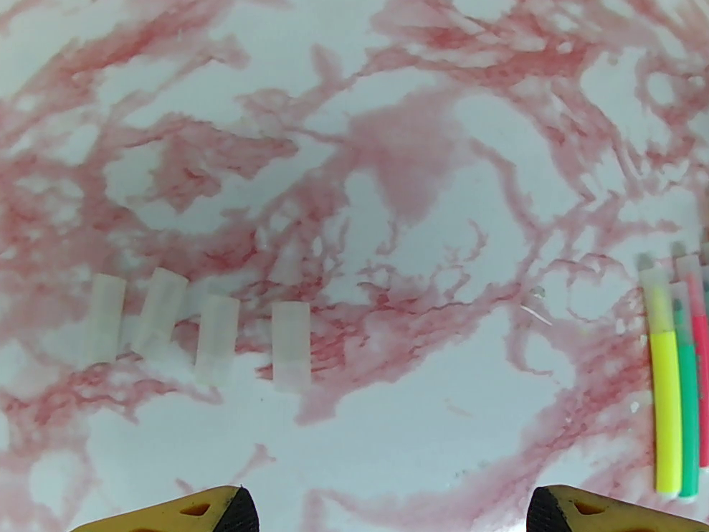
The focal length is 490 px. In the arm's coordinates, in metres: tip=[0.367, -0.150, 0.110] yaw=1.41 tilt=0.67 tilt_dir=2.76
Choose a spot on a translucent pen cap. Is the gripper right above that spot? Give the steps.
Translucent pen cap: pixel (655, 279)
Where the gripper would land: (319, 428)
Offset right in the picture ≈ 0.178 m
Offset up in the picture ≈ 0.067 m
Picture right, in the arm's axes = (cos(yaw), sin(yaw)) = (cos(1.41), sin(1.41)) = (0.160, 0.987)
Picture up, in the arm's axes = (-sin(yaw), cos(yaw)) = (-0.987, 0.160)
Move = offset right × picture right + offset up × picture up = 0.178 × (0.160, 0.987) + 0.067 × (-0.987, 0.160) = (-0.038, 0.186) m
New position = tip + move = (0.367, -0.150) + (-0.038, 0.186) = (0.329, 0.036) m
Length of the move = √((-0.038)² + 0.186²) = 0.190 m
Lined up (within 0.02 m)? 0.190 ≥ 0.02, so no
